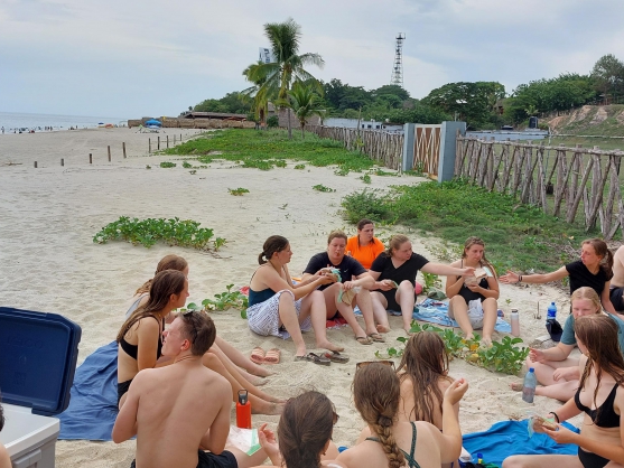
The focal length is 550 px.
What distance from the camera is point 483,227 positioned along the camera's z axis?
10.2 meters

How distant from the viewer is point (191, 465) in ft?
9.09

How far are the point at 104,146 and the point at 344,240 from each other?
3830cm

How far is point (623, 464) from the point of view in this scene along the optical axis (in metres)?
2.75

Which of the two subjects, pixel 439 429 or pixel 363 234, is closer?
pixel 439 429

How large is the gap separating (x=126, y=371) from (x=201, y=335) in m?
1.02

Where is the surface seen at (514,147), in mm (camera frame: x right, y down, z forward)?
(5091, -2180, 13561)

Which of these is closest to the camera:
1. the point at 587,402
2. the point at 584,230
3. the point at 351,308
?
the point at 587,402

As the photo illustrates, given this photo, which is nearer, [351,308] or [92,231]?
[351,308]

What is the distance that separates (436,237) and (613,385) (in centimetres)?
692

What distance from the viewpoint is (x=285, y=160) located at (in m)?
23.8

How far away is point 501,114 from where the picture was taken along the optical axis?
202 ft

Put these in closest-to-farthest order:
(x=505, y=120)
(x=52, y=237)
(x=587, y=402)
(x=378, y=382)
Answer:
(x=378, y=382), (x=587, y=402), (x=52, y=237), (x=505, y=120)

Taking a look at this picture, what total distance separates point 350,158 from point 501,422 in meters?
22.4

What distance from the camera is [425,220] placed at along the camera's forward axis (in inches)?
421

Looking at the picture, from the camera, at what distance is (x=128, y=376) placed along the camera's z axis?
3.53 meters

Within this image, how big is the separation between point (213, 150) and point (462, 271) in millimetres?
26455

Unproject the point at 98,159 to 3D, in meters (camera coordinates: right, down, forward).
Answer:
(-10.84, -3.79, 28.70)

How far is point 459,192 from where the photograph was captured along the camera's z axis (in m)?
14.2

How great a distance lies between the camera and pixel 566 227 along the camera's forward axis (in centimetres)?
1064

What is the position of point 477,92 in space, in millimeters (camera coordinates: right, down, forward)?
(17701, -15122, 57876)

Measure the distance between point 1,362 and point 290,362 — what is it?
2.39 meters

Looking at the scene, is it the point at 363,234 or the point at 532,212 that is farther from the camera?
the point at 532,212
